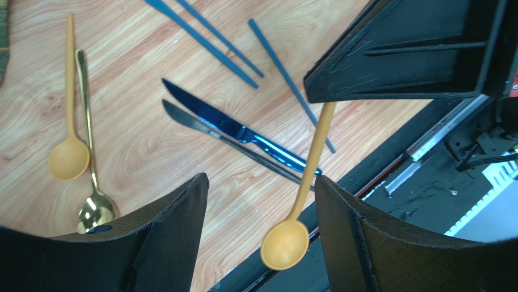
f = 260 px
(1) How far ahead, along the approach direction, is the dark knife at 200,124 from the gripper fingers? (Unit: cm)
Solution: 13.4 centimeters
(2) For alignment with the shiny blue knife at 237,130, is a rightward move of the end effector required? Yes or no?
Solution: no
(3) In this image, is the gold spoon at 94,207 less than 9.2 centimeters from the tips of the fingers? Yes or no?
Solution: no
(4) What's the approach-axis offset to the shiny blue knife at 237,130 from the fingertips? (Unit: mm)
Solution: 132 millimeters
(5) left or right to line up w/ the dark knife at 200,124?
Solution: left
